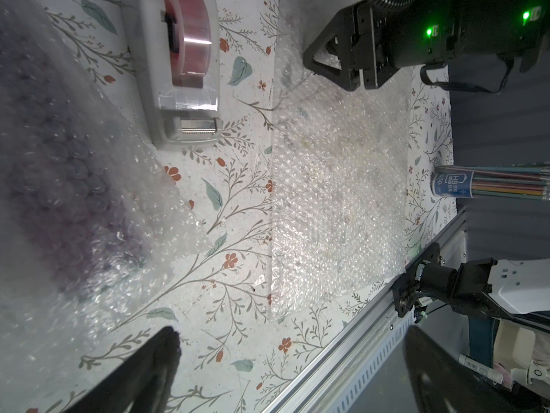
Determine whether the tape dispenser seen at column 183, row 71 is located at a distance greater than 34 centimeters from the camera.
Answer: nope
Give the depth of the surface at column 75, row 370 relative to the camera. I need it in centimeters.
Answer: I'd say 17.8 centimeters.
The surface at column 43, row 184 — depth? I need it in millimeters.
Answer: 120 millimeters or so.
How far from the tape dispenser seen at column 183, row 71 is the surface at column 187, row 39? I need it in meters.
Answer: They're about 0.020 meters apart.
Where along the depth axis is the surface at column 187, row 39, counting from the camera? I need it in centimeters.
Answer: 15.2 centimeters from the camera.
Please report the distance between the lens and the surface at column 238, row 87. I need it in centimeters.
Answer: That's 23.7 centimeters.
